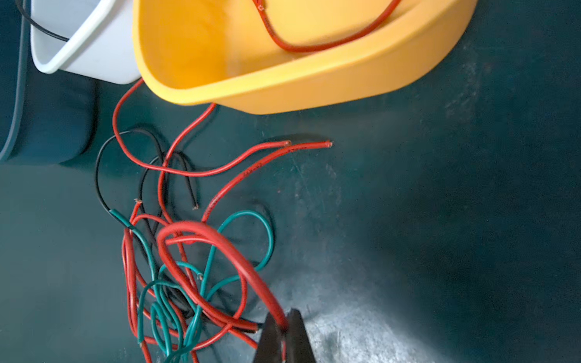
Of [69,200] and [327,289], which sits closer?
[327,289]

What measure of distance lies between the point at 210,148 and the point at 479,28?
0.548 feet

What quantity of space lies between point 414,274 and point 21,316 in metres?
0.50

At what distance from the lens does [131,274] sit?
20.7cm

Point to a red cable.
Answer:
(221,241)

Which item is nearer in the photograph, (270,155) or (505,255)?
(505,255)

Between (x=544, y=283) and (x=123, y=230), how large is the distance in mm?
287

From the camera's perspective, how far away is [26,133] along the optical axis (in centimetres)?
22.6

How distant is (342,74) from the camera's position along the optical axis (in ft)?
0.32

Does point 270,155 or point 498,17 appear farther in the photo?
point 270,155

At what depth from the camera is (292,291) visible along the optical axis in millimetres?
154

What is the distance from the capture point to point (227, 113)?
18.6 centimetres

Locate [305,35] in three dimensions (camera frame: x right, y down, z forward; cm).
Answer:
(0.9, -8.2, 15.5)

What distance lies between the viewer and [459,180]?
0.12 m

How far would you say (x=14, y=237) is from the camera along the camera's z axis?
38.0 cm

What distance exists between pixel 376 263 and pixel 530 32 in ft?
0.37

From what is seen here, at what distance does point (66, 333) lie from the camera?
0.28 m

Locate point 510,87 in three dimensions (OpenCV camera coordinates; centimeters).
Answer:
(9.1, -3.7, 11.0)
